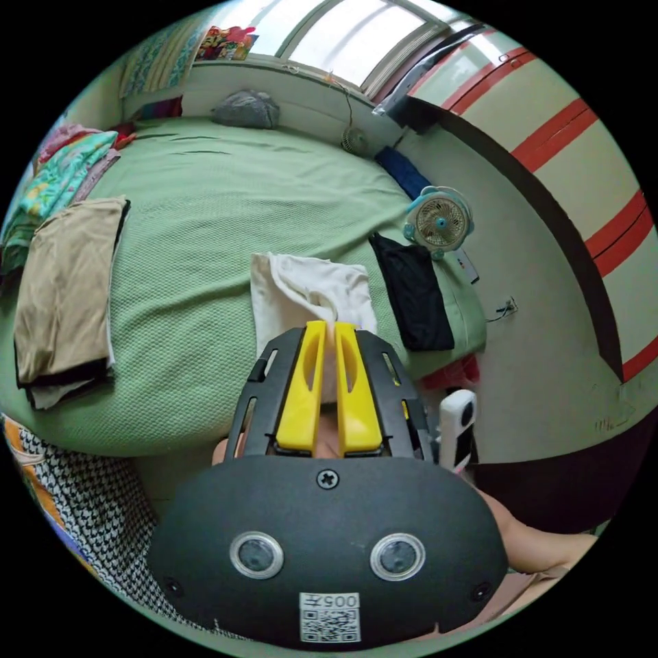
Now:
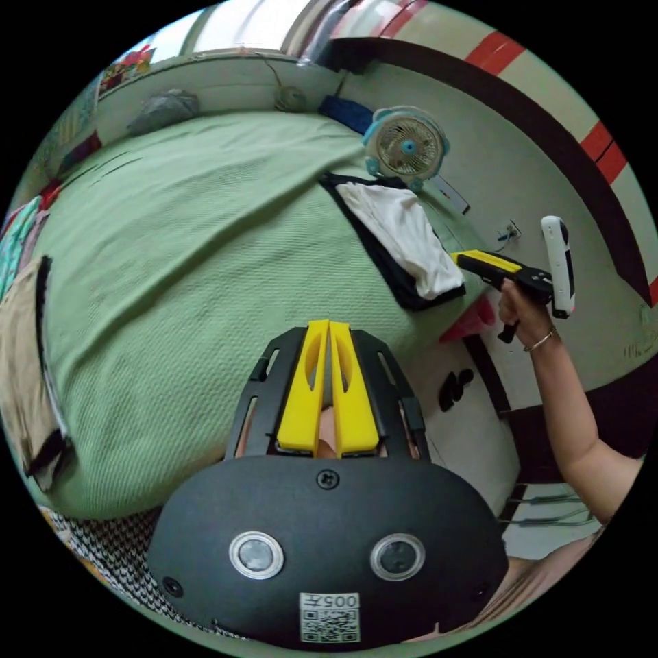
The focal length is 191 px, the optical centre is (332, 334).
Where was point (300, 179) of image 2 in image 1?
[356, 235]
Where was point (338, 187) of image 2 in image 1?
[382, 249]
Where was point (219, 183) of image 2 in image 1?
[298, 215]
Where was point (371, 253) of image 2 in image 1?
[392, 303]
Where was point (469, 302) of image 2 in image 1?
[457, 356]
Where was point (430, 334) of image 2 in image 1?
[419, 371]
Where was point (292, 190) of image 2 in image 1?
[350, 242]
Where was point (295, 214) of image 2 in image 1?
[349, 262]
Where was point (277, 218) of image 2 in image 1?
[337, 261]
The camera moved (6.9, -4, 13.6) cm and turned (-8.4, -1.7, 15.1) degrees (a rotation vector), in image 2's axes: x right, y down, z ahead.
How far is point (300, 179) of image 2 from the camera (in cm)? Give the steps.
Same point in image 1: (356, 235)
Lens distortion: too large to triangulate
Estimated depth: about 34.6 cm
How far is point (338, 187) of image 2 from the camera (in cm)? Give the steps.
Same point in image 1: (382, 249)
Lens distortion: too large to triangulate
Estimated depth: about 35.7 cm
